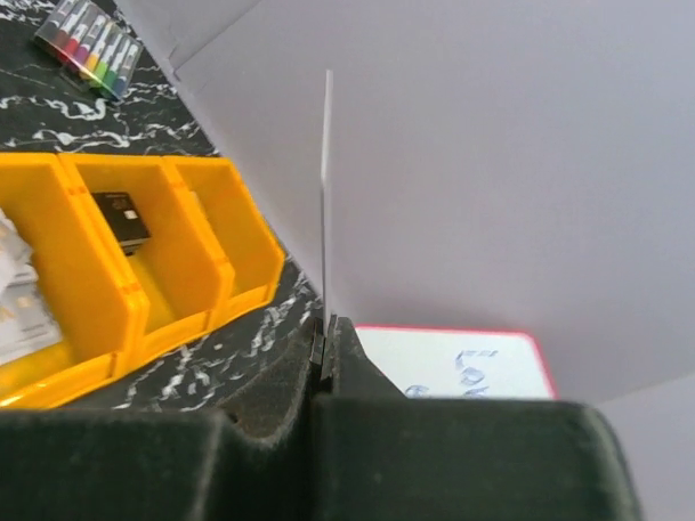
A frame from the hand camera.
Q: How much is the distance from pixel (x=231, y=83) to pixel (x=478, y=237)? Answer in centimetres.
A: around 43.2 centimeters
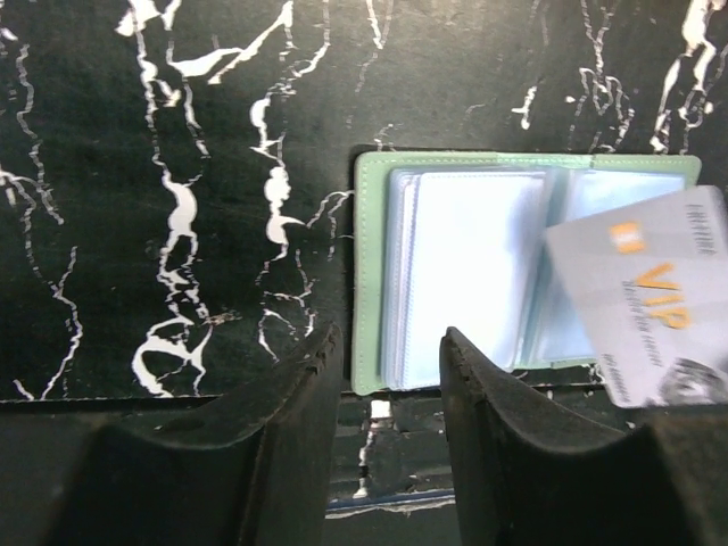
Q: How much is the distance from pixel (x=105, y=236) to pixel (x=646, y=176)? Answer in centimetres.
A: around 21.9 centimeters
